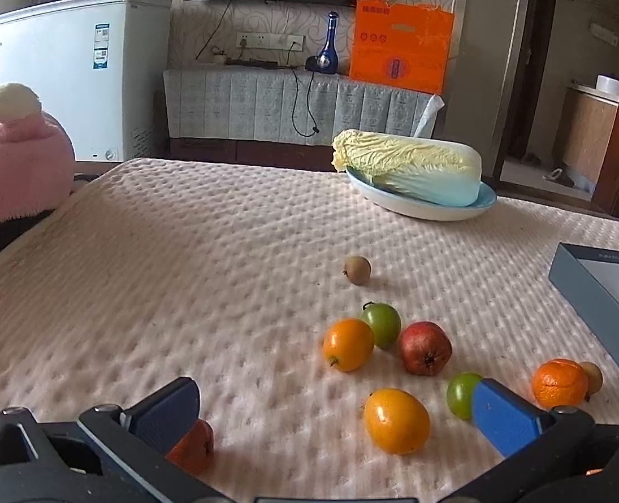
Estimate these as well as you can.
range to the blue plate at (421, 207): 18.4 inches
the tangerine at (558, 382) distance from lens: 8.7 inches
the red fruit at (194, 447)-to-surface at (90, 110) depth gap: 54.7 inches
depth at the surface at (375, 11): 60.1 inches
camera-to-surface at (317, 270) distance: 14.4 inches
